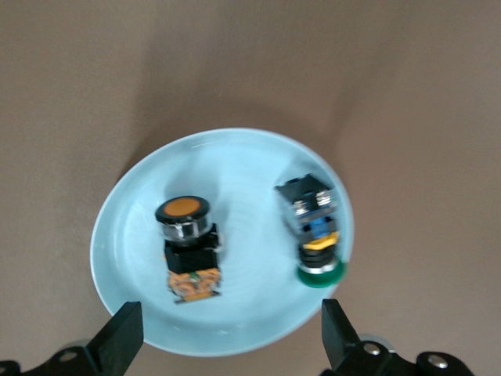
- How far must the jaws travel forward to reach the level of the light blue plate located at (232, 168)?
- 53 millimetres.
